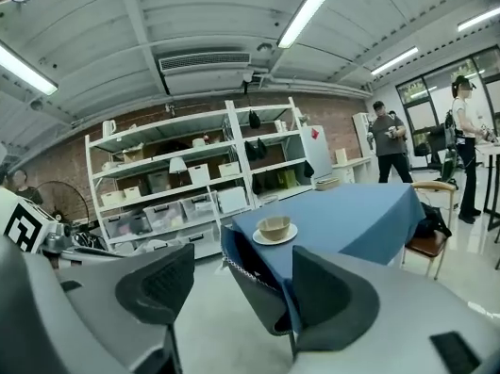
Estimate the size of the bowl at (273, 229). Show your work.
True span ~ 9.6 cm
Edges: (258, 228), (288, 228)
Span in the image = 288 - 258 = 30 px
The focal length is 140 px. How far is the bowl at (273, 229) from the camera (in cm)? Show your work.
Depth = focal length * true span / span in the image = 140 * 9.6 / 30 = 44.8 cm
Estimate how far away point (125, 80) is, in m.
1.617
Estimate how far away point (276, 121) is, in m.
1.968
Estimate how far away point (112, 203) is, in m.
1.401
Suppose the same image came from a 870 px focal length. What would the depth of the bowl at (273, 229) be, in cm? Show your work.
Depth = focal length * true span / span in the image = 870 * 9.6 / 30 = 278.4 cm
